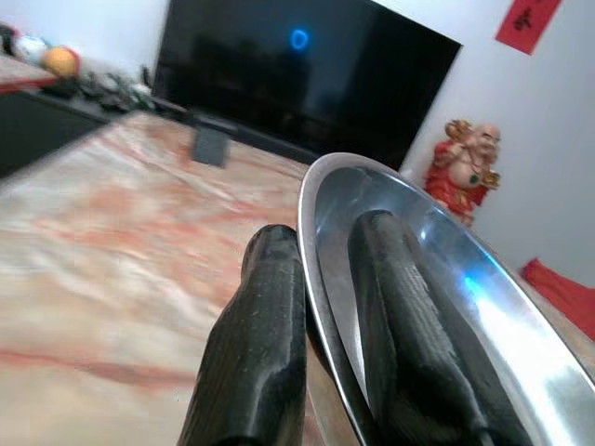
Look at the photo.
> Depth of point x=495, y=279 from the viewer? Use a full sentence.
Point x=495, y=279 appears at a camera distance of 21.1 cm.
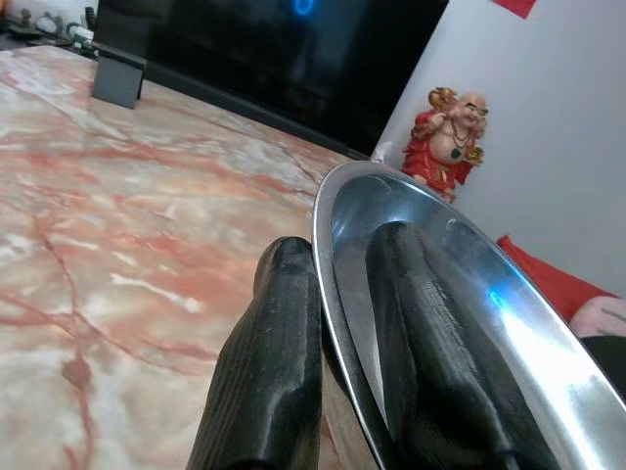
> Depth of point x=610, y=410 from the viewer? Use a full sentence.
Point x=610, y=410 appears at a camera distance of 17.7 cm.
